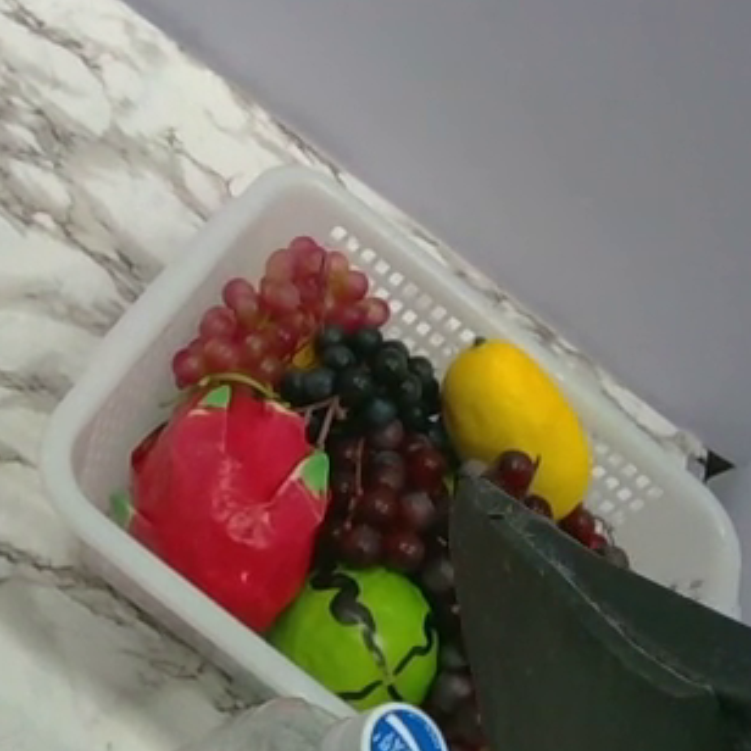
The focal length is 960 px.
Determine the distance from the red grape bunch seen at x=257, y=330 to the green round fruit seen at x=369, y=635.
About 16.2 cm apart.
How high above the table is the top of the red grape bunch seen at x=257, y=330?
It reaches 9.7 cm.
